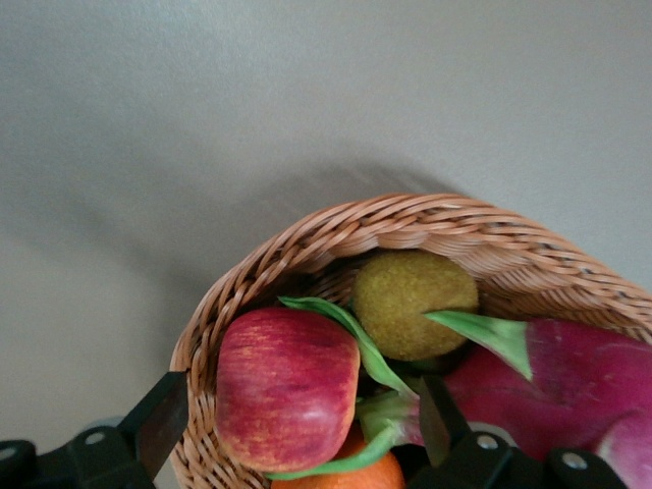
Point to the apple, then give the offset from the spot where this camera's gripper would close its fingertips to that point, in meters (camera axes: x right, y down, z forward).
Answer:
(286,388), offset (-0.007, -0.007, -0.008)

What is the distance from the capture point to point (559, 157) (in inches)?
9.35

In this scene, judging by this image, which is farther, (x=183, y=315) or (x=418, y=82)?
(x=183, y=315)

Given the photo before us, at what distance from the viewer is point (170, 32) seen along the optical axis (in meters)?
0.215

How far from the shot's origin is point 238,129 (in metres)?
0.227

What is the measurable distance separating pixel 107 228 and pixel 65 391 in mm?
117

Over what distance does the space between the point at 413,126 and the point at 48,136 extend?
0.210 m

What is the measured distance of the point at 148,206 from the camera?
0.772 feet

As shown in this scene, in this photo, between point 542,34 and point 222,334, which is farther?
point 542,34

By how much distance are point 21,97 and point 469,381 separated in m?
0.283

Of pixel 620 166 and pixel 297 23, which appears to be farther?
pixel 620 166

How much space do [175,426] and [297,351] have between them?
0.053 m

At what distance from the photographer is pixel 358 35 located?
0.218 m

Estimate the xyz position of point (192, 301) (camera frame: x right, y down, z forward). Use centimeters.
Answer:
(-8.7, 3.3, 25.0)

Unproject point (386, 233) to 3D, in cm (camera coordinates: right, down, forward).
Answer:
(2.7, -0.7, 18.4)

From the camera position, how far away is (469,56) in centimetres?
22.3

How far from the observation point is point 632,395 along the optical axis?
160 millimetres

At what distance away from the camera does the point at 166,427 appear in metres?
0.131
